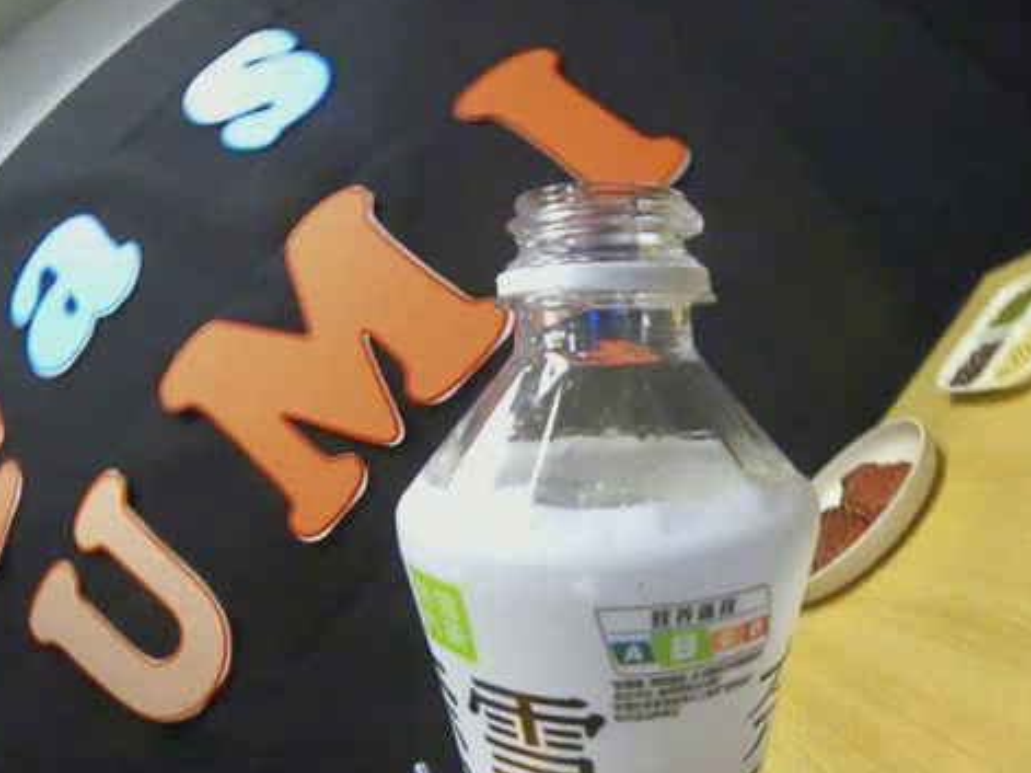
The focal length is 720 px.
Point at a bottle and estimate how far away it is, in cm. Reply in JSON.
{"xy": [605, 511], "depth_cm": 8.2}
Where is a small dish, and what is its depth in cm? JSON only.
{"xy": [896, 445], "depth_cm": 54.6}
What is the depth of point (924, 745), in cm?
28.0
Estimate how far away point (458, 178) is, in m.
0.71
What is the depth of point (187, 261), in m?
0.69
